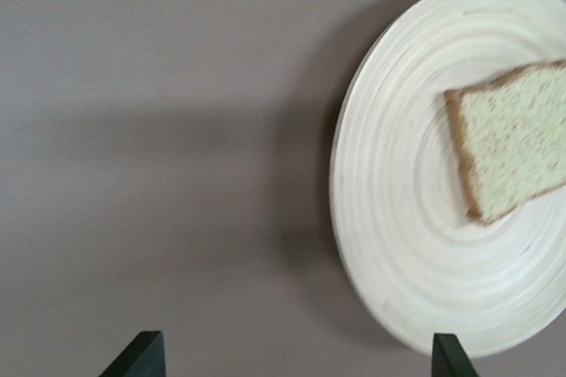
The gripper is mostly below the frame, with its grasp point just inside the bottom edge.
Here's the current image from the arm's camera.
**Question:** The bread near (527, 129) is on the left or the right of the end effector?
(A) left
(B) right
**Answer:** B

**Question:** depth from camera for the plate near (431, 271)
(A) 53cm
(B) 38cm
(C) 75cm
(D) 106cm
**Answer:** B

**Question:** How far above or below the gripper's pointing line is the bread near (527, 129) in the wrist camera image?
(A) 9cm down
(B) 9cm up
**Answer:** B

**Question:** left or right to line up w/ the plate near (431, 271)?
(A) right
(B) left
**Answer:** A

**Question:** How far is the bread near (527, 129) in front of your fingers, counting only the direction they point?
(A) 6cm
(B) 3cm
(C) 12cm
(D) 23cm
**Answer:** D

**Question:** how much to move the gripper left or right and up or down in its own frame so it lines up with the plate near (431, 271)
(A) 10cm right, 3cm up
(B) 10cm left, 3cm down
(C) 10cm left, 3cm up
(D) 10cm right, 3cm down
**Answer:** D

